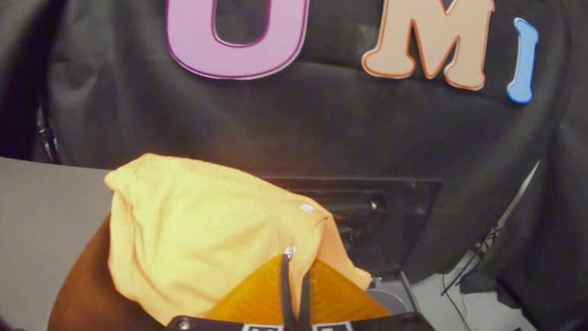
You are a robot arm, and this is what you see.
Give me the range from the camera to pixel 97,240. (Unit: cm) It's 15.4 cm away.
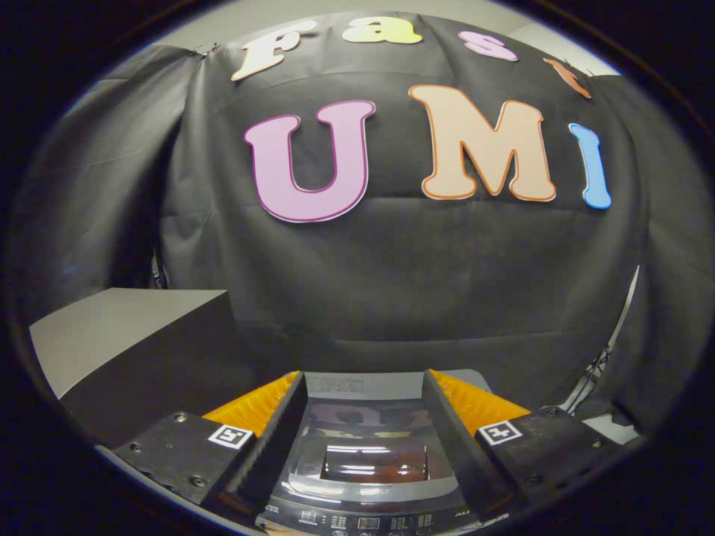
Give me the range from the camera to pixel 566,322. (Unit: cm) It's 46.2 cm away.
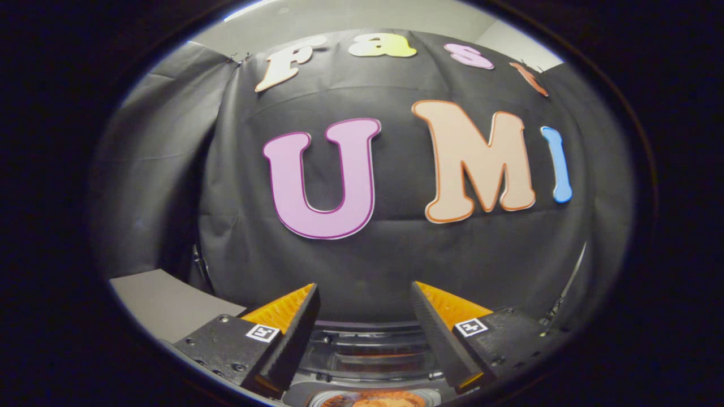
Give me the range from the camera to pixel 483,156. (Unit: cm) It's 31.9 cm away.
